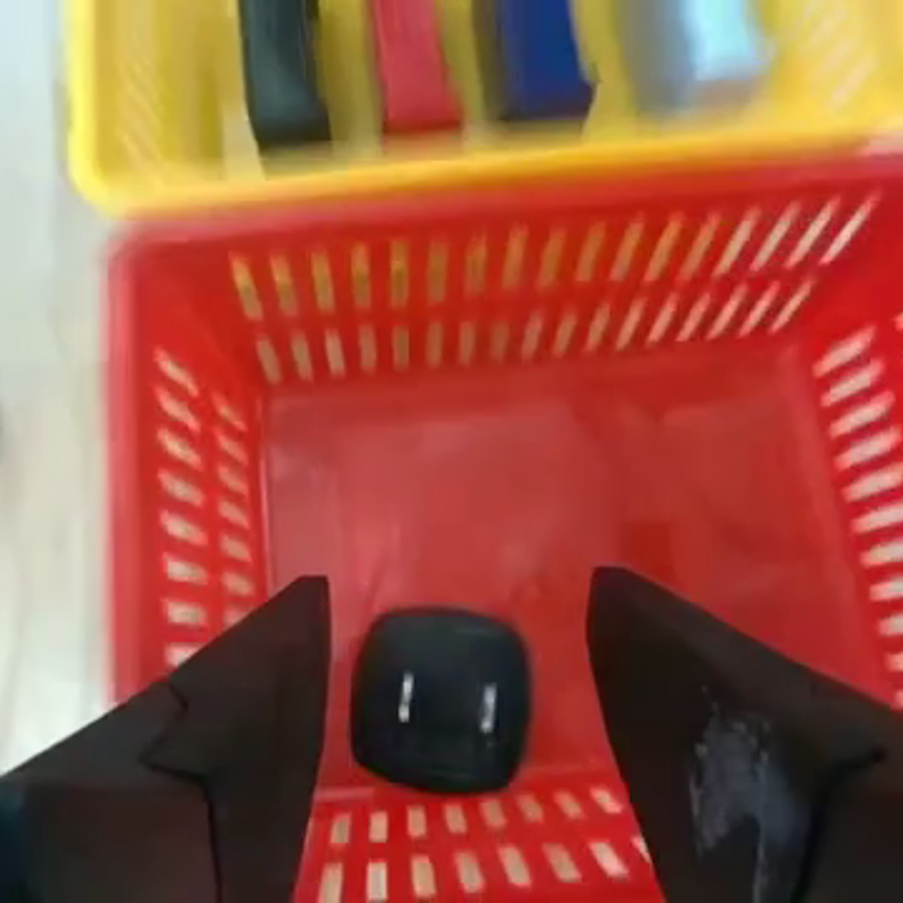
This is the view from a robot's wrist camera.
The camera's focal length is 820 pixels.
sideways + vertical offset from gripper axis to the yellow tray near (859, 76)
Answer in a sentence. Move 7.8 cm right and 7.2 cm up.
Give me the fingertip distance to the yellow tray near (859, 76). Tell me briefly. Approximately 12.9 cm.
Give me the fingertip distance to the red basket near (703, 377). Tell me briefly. Approximately 10.2 cm.
